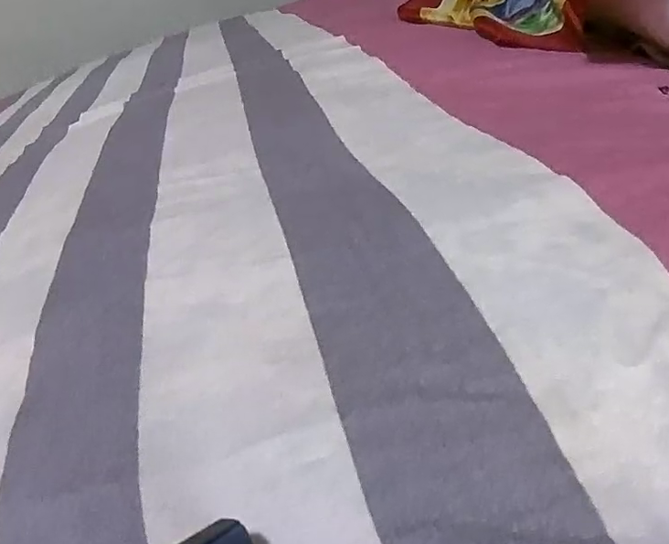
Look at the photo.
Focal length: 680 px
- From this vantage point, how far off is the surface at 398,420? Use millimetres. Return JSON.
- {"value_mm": 167}
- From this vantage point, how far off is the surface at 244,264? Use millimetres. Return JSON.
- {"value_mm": 275}
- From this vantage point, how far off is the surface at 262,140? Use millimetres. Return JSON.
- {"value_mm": 429}
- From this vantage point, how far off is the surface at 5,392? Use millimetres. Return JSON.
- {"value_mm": 235}
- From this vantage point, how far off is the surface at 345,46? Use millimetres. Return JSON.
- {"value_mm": 678}
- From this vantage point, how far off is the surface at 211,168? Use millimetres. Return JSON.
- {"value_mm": 401}
